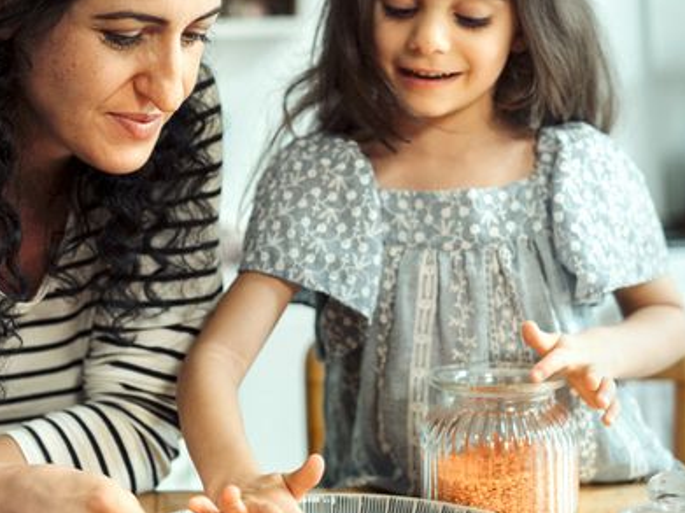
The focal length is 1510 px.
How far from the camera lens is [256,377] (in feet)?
10.2

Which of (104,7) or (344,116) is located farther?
(344,116)

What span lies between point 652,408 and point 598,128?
91 cm

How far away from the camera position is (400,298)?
1.48 meters

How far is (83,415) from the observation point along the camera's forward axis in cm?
134

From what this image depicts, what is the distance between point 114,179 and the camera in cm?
141

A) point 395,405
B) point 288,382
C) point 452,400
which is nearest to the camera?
point 452,400

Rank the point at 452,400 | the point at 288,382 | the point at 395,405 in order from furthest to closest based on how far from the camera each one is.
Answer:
1. the point at 288,382
2. the point at 395,405
3. the point at 452,400

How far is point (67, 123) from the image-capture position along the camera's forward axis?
1.26 meters

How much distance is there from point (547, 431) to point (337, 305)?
379 millimetres

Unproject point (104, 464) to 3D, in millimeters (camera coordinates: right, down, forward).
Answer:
(-207, 181, 1313)

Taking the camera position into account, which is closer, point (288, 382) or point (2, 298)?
point (2, 298)

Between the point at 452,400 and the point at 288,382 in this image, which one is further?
the point at 288,382

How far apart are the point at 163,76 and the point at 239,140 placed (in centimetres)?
239

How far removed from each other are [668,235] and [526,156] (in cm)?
192

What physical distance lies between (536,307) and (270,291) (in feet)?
0.85

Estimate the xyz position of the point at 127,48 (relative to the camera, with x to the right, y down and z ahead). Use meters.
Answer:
(-0.18, -0.17, 1.23)

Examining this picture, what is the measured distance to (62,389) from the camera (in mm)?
1433

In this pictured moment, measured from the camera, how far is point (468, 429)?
1191 mm

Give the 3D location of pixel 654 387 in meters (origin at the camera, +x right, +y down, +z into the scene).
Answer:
(0.50, 0.21, 2.45)

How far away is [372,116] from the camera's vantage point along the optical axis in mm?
1526

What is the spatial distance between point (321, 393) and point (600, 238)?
1.20 ft

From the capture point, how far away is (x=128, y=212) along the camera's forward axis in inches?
55.0
